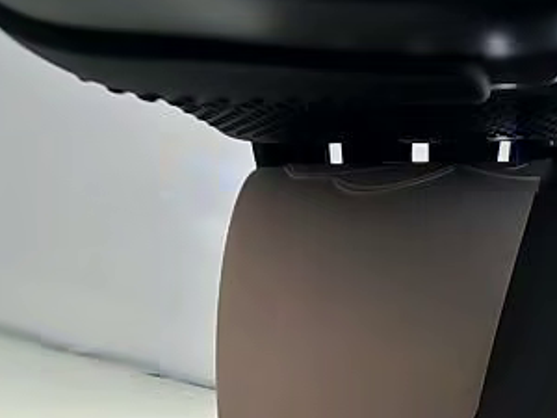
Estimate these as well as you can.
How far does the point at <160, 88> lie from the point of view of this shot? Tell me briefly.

The point at <160, 88> lies at roughly 76 mm from the camera.

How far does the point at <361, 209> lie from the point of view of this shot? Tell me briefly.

The point at <361, 209> lies at roughly 94 mm from the camera.

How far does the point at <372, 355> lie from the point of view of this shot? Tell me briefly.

The point at <372, 355> lies at roughly 86 mm from the camera.

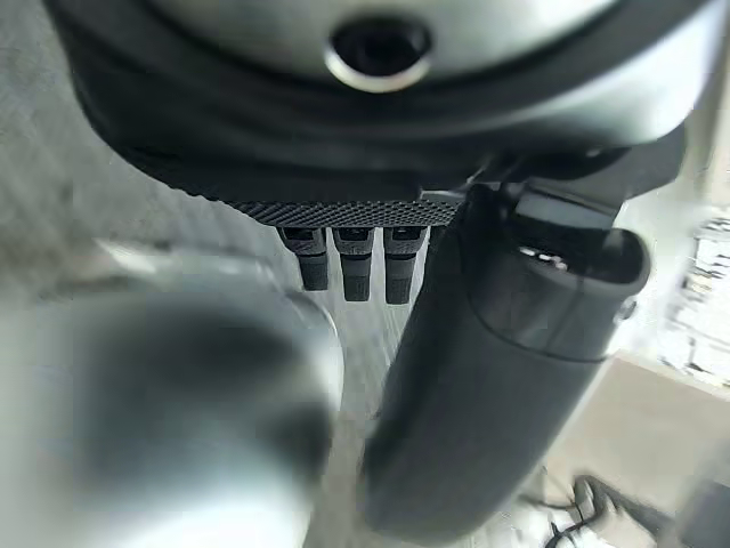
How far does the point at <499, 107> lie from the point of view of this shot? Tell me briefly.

The point at <499, 107> lies at roughly 45 mm from the camera.

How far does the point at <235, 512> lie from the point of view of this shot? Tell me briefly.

The point at <235, 512> lies at roughly 92 mm from the camera.

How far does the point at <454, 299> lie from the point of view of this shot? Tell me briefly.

The point at <454, 299> lies at roughly 62 mm from the camera.

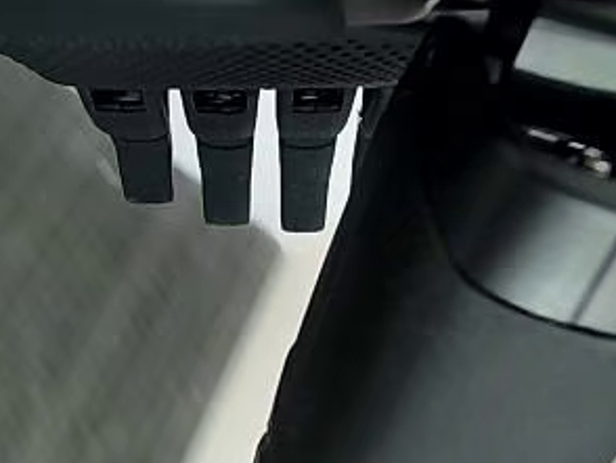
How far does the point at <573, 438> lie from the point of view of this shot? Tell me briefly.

The point at <573, 438> lies at roughly 69 mm from the camera.

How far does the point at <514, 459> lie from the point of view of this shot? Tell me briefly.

The point at <514, 459> lies at roughly 70 mm from the camera.

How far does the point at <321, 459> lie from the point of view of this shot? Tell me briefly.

The point at <321, 459> lies at roughly 77 mm from the camera.

